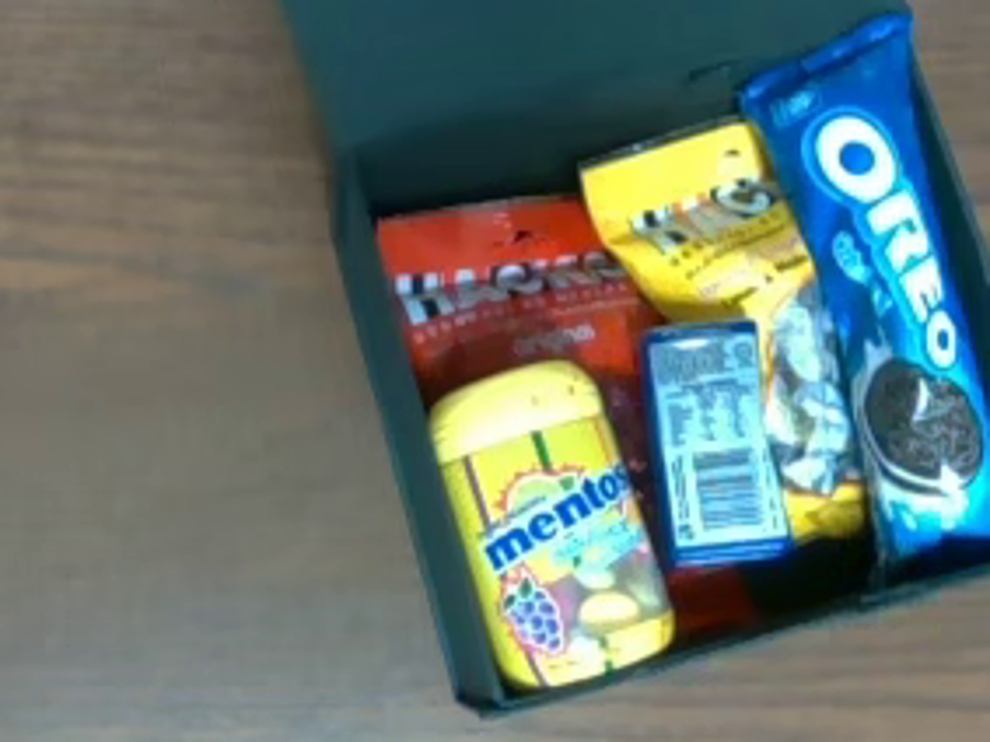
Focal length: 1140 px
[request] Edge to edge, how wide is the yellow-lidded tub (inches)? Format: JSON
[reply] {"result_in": 2.0}
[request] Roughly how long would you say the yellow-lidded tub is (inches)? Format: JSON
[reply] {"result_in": 3.6}
